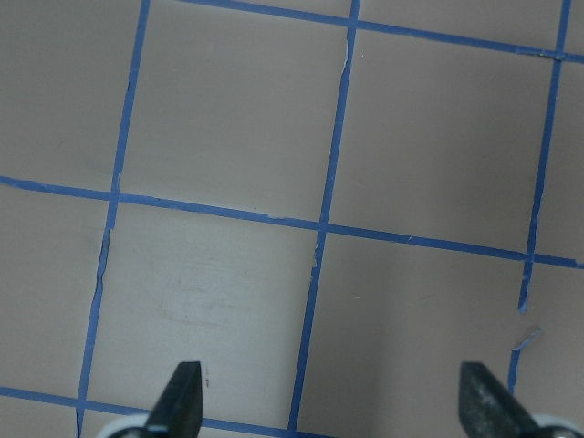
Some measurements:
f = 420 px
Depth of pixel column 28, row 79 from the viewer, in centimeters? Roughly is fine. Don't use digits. Forty-eight centimetres.
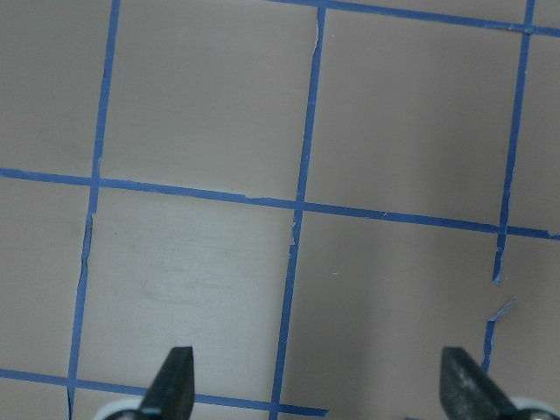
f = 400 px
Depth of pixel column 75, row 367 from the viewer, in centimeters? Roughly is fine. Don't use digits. Forty-eight centimetres.
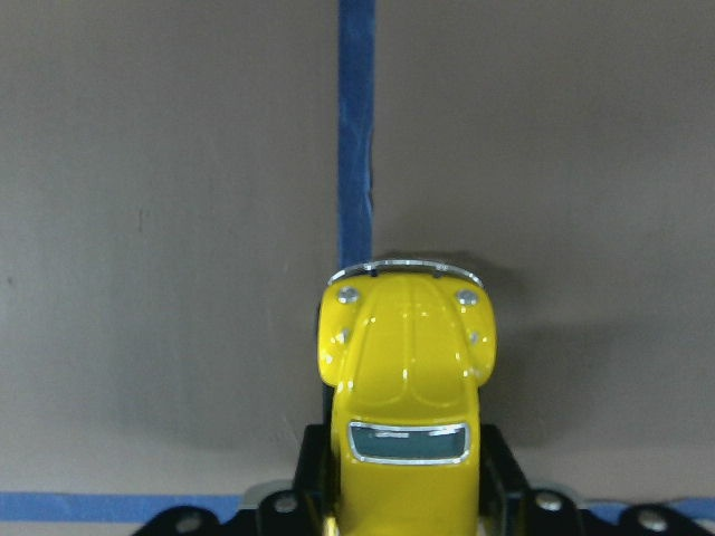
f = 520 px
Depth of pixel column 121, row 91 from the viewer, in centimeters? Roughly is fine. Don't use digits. Fifteen centimetres.
